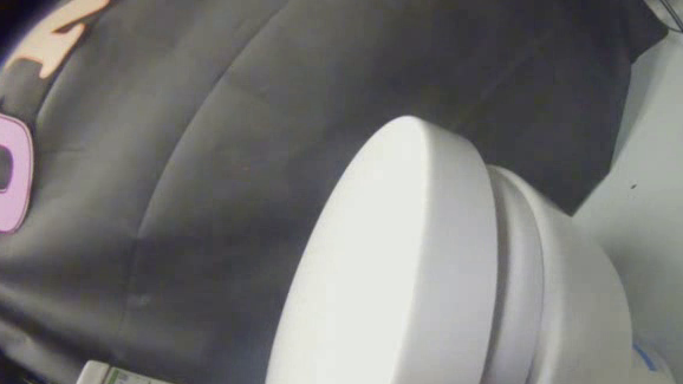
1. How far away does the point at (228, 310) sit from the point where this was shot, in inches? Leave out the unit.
28.8
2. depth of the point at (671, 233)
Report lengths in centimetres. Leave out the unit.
37.3
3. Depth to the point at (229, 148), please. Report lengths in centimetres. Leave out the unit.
62.6
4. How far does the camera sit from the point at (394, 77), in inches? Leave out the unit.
23.2
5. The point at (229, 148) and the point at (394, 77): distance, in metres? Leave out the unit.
0.281
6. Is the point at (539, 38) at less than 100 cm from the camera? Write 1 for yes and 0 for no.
1
